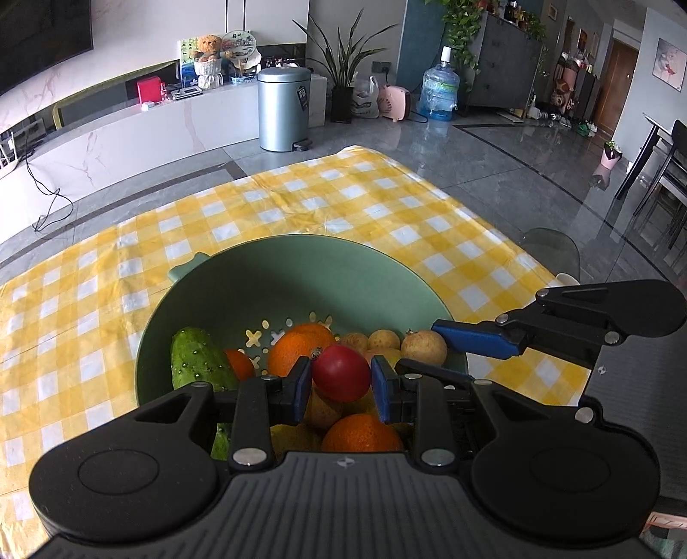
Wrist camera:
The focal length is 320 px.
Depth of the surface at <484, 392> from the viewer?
~3.5 in.

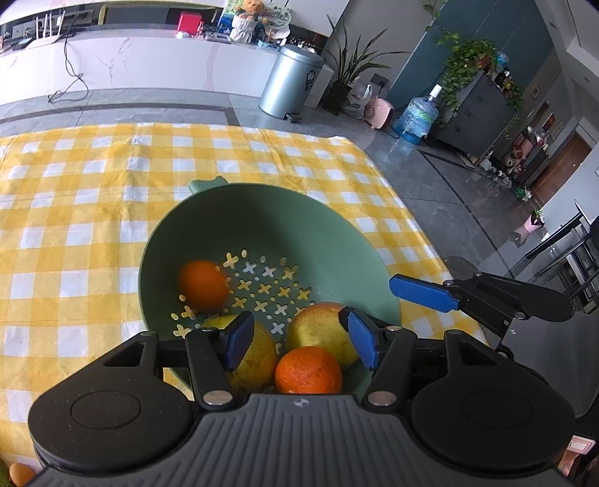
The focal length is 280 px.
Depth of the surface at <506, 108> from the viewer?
~87.9 in.

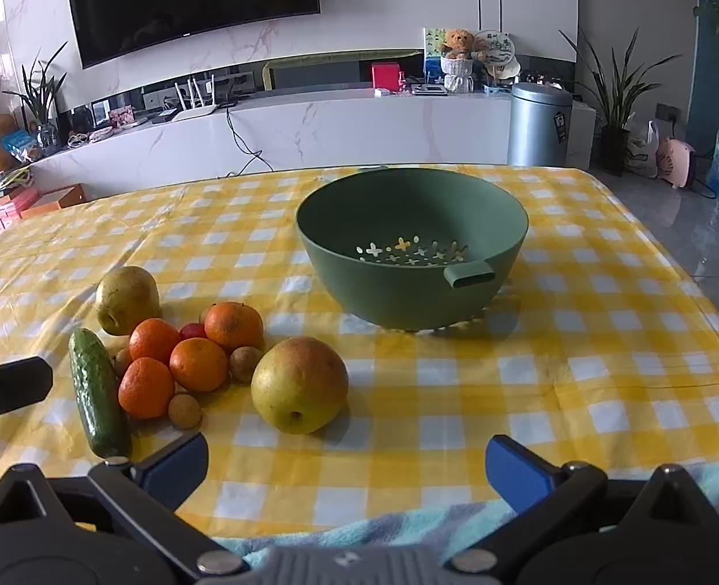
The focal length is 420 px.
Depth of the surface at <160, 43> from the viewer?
~65.2 in.

